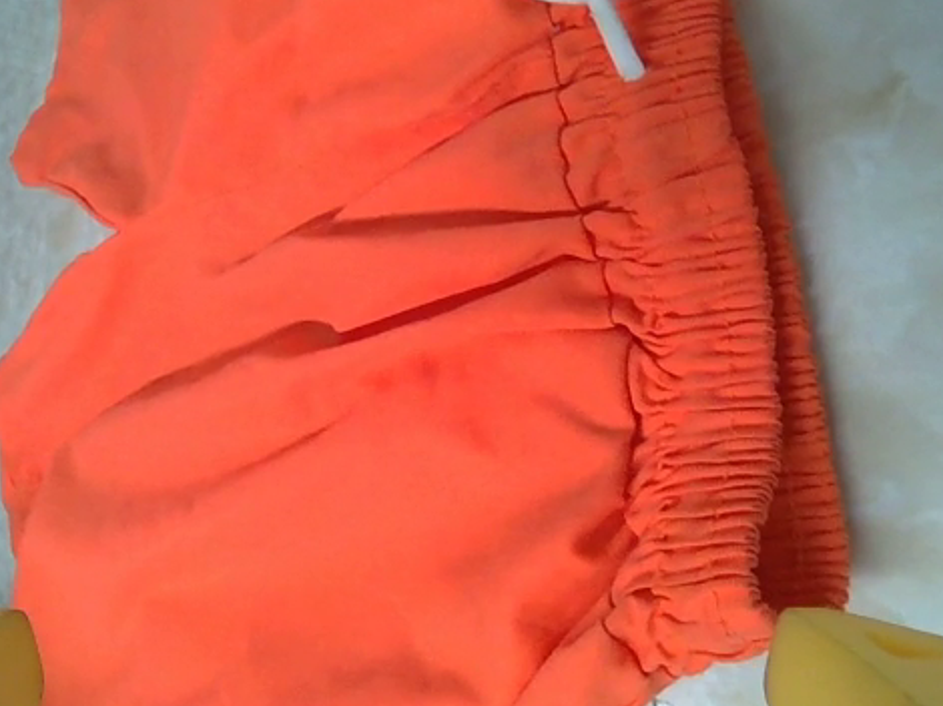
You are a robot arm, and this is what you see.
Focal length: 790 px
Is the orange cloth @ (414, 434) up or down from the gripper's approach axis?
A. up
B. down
B.
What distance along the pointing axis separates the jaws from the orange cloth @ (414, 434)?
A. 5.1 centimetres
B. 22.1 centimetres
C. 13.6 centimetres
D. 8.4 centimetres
C.
